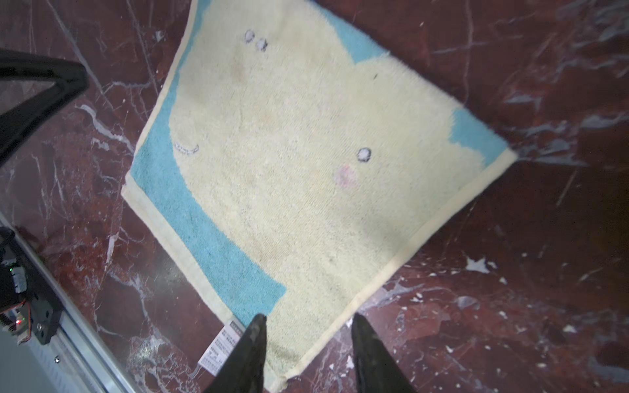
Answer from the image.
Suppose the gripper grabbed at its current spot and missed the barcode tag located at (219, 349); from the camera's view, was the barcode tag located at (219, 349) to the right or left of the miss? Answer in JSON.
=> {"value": "left"}
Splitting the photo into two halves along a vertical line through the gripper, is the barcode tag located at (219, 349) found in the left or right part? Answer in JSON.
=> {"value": "left"}
